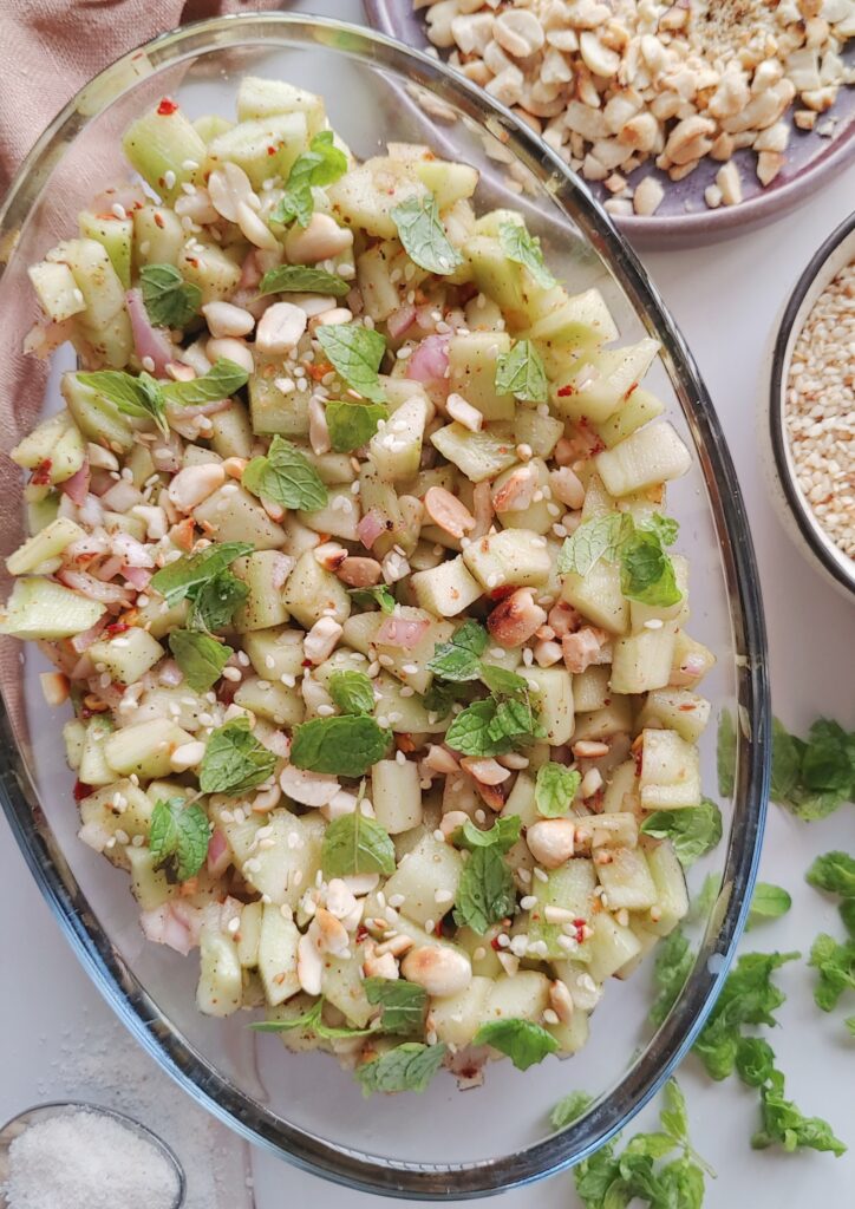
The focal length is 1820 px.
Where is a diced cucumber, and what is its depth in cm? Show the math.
Position in the image: (98, 299)
Edges: (77, 240), (122, 366)
Size in the image = sqrt((122 - 77)^2 + (366 - 240)^2) = 134 px
True size: about 3.1 cm
Depth = focal length * true size / size in the image = 1820 * 3.1 / 134 = 42.1 cm
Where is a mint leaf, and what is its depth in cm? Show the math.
Position in the image: (311, 1025)
Edges: (254, 1020), (376, 1030)
Size in the image = sqrt((376 - 254)^2 + (1030 - 1020)^2) = 122 px
True size: about 2.8 cm
Depth = focal length * true size / size in the image = 1820 * 2.8 / 122 = 41.8 cm
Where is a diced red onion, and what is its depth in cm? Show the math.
Position in the image: (148, 335)
Edges: (128, 292), (164, 376)
Size in the image = sqrt((164 - 128)^2 + (376 - 292)^2) = 91 px
True size: about 2.1 cm
Depth = focal length * true size / size in the image = 1820 * 2.1 / 91 = 42.0 cm
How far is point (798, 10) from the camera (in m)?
0.484
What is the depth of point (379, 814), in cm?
42.0
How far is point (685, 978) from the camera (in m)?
0.443
